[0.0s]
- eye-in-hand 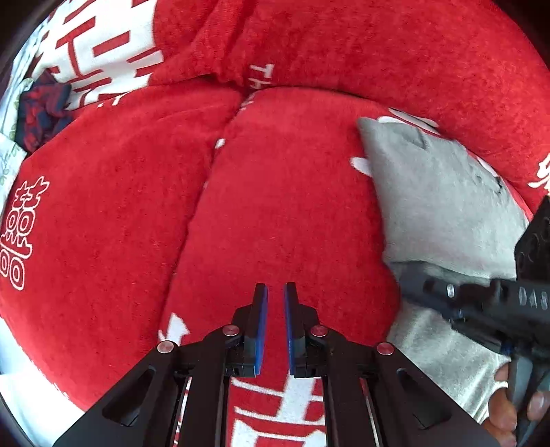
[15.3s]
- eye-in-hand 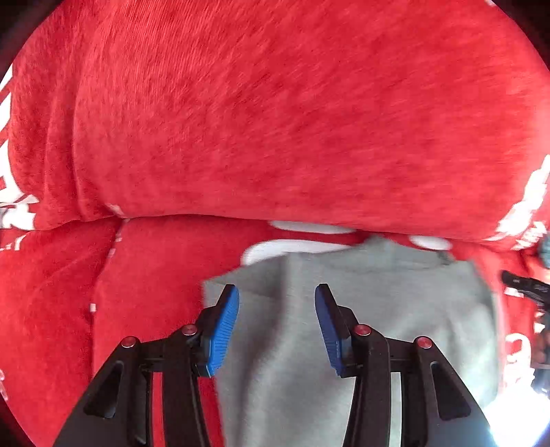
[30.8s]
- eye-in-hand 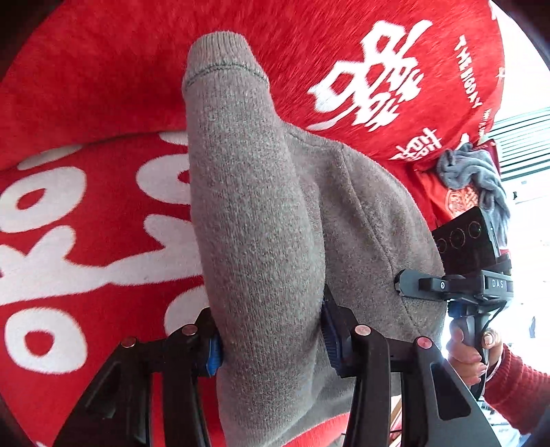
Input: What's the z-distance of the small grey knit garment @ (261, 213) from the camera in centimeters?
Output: 8.0 centimeters
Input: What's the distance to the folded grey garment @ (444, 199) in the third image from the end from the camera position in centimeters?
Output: 16.3 centimeters
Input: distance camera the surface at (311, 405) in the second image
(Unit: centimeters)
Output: 12.3 centimeters
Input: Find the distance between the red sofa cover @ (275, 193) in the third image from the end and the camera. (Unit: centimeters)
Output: 19.2 centimeters
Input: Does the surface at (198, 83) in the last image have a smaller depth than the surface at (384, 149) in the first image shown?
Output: yep
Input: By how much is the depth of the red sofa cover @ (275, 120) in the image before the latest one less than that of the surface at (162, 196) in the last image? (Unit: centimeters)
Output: 6.4 centimeters
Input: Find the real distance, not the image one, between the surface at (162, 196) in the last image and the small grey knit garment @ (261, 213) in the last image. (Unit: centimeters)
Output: 13.3 centimeters
